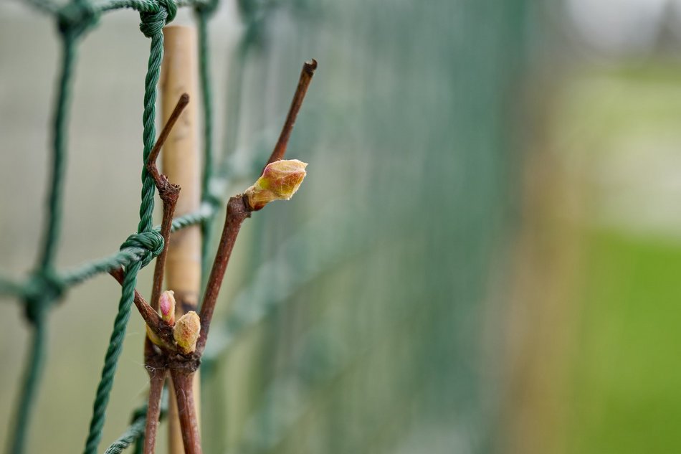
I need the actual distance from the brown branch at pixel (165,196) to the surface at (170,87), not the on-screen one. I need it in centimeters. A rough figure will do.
3 cm
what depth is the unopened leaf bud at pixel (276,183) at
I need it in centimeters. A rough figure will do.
20 cm
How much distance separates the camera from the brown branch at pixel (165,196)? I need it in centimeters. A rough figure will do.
20 cm
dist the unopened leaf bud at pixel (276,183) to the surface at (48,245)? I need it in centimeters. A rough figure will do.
5 cm
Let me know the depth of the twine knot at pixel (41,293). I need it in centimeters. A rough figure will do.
19 cm
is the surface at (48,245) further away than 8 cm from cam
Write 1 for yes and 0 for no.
1
